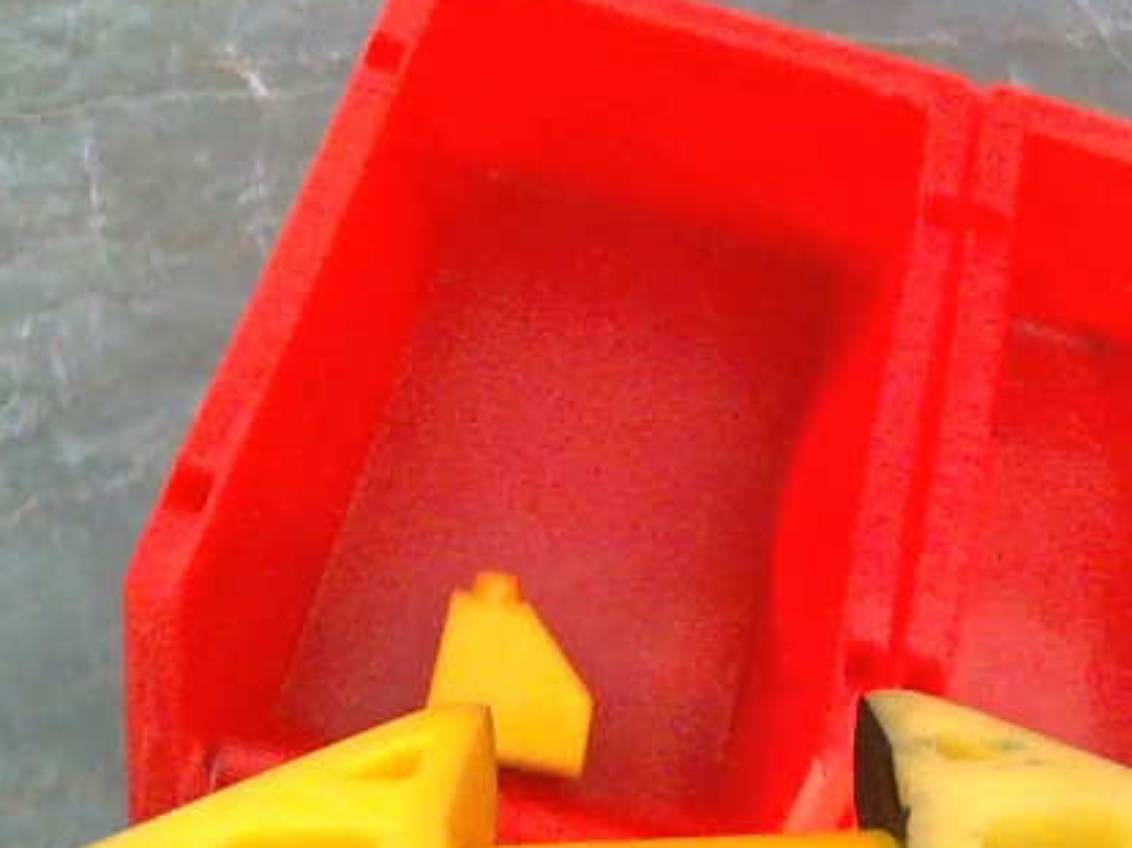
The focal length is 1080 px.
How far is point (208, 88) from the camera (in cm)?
28.6
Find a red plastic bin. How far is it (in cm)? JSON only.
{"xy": [590, 331], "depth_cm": 27.2}
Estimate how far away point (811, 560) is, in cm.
21.1
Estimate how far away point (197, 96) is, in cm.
28.4
